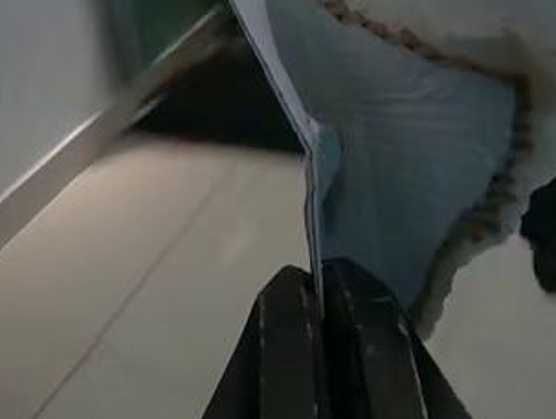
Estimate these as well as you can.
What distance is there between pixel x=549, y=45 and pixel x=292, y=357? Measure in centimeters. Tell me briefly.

Close to 7.6 centimeters.

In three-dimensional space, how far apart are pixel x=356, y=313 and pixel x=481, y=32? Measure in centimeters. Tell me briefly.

I'd say 6.3 centimeters.

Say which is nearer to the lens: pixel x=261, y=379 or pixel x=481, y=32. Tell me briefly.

Pixel x=261, y=379 is the nearer one.

